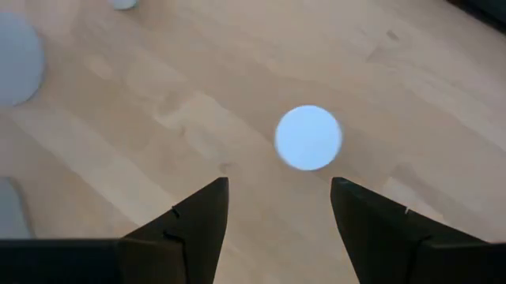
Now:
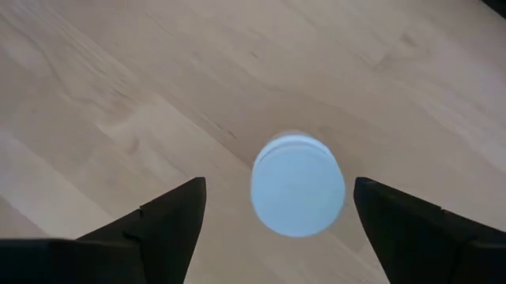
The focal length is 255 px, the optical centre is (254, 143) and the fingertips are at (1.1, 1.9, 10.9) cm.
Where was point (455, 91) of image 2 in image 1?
[433, 73]
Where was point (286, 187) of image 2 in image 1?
[300, 134]
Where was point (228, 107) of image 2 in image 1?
[253, 96]
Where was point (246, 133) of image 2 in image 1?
[268, 115]
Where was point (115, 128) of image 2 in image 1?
[167, 119]
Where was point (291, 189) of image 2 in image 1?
[304, 135]
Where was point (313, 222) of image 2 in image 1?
[319, 158]
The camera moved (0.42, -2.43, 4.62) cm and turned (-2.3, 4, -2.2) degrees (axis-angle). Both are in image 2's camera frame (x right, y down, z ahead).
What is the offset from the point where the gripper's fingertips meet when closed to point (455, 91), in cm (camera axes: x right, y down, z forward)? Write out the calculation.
In image 1: (433, 73)
Lens distortion: small
Corrected for the turn = (433, 73) rotated by (2.3, -4, 2.2) degrees = (412, 72)
Shift in x = 412 - 455 = -43 px
Pixels from centre = 412 - 254 = 158 px
Depth = (focal length · move right - pixels from centre · move ahead) / shift = (255 · 0.42 - 158 · 4.62) / (-43) = (107.1 - 729.96) / (-43) = -622.86 / (-43) = 14.5 cm
Right of the camera ≈ 11.6 cm
Down from the camera ≈ -3.0 cm
Offset = (right, down, depth) - fingertips = (11.6, -3.0, 14.5) - (1.1, 1.9, 10.9) = (10.5, -4.9, 3.6) cm
Would closing now pinch that exact spot? no
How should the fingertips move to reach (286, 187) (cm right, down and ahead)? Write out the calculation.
In image 1: (300, 134)
Lens distortion: small
Corrected for the turn = (300, 134) rotated by (2.3, -4, 2.2) degrees = (282, 125)
Shift in y = 125 - 187 = -62 px
Pixels from centre = 125 - 143 = -18 px
Depth = (focal length · move down - pixels from centre · move ahead) / shift = (255 · (-2.43) - (-18) · 4.62) / (-62) = (-619.65 - (-83.16)) / (-62) = -536.49 / (-62) = 8.7 cm
Right of the camera = (x - centre x) · depth / focal length = (286 - 254) · 8.7 / 255 = 1.1 cm
Down from the camera = (y - centre y) · depth / focal length = (187 - 143) · 8.7 / 255 = 1.5 cm
Offset = (right, down, depth) - fingertips = (1.1, 1.5, 8.7) - (1.1, 1.9, 10.9) = (0.0, -0.4, -2.2) cm
Would closing now pinch that exact spot? maybe
